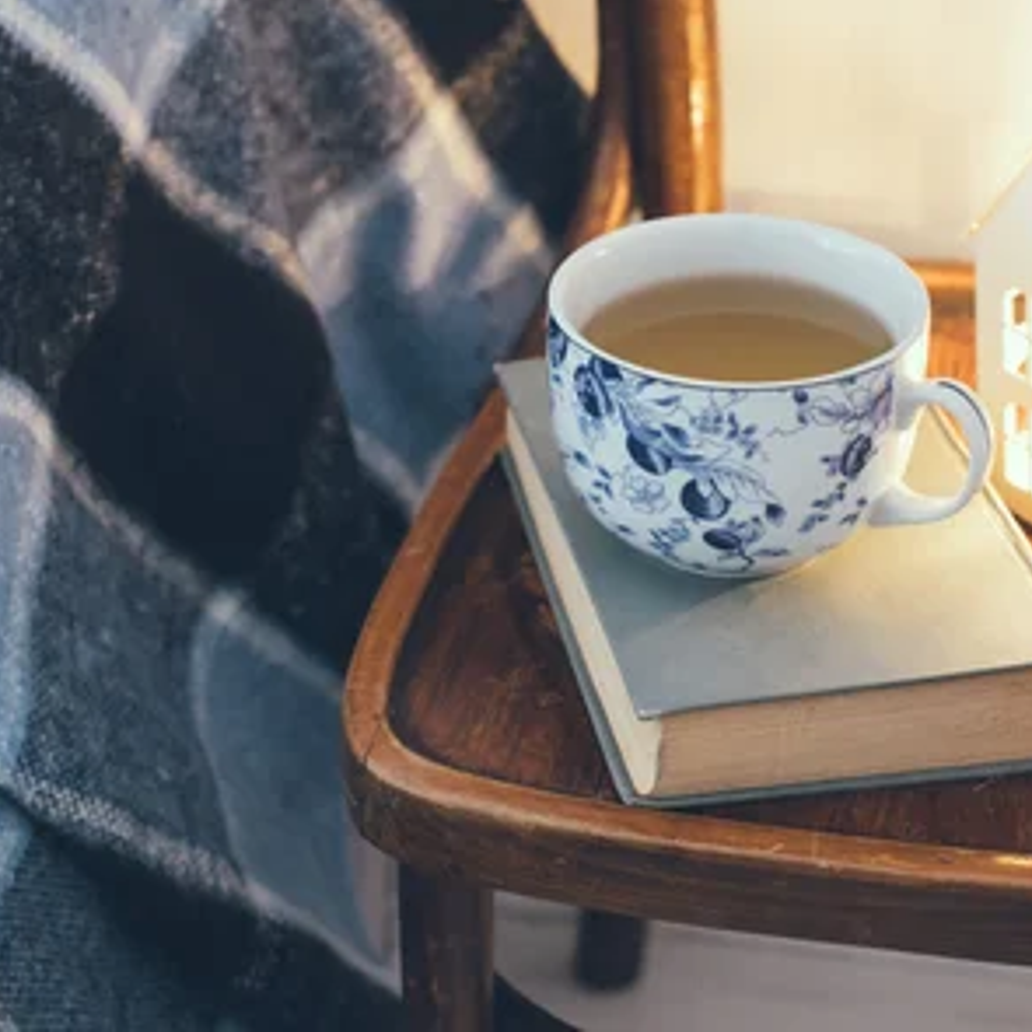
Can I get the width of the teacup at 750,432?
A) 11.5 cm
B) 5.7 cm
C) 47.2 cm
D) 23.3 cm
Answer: A) 11.5 cm
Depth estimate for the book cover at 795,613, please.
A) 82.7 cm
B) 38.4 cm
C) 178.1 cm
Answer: A) 82.7 cm
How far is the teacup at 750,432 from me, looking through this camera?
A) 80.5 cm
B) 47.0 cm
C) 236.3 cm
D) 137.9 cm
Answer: A) 80.5 cm
